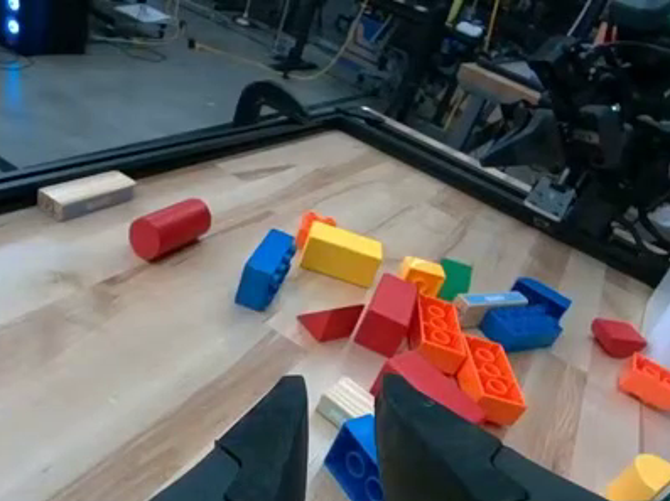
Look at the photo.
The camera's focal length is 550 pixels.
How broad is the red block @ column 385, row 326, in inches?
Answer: 1.2 inches
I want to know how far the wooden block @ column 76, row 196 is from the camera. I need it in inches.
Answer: 15.8 inches
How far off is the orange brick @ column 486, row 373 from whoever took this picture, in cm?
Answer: 37.1 centimeters
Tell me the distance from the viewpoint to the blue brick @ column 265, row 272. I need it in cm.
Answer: 36.4 centimeters
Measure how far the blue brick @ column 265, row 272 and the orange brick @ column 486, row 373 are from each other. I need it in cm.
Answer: 16.5 centimeters
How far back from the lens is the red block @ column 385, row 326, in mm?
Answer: 372 millimeters
